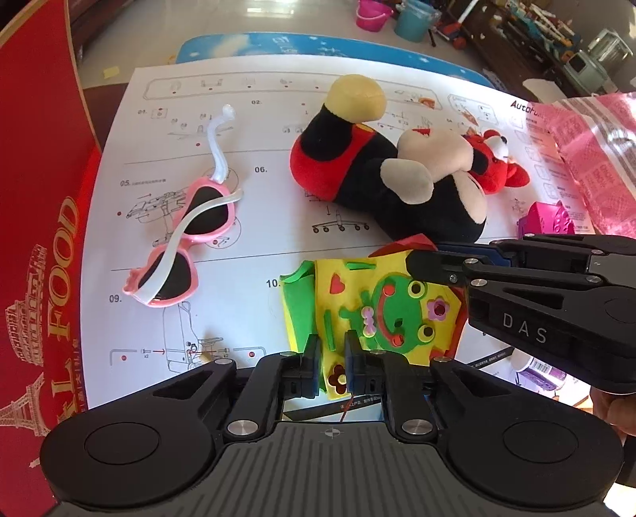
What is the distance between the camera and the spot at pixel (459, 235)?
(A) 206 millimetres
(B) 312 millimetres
(A) 206 millimetres
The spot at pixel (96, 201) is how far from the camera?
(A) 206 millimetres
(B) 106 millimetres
(A) 206 millimetres
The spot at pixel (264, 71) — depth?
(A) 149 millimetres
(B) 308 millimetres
(B) 308 millimetres
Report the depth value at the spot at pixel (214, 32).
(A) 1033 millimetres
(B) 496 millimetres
(A) 1033 millimetres
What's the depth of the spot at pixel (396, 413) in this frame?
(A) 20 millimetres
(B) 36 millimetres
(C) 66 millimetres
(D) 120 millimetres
(C) 66 millimetres
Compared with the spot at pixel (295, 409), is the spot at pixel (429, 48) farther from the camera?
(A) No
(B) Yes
(B) Yes
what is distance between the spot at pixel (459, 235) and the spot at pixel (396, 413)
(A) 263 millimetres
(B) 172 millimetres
(B) 172 millimetres
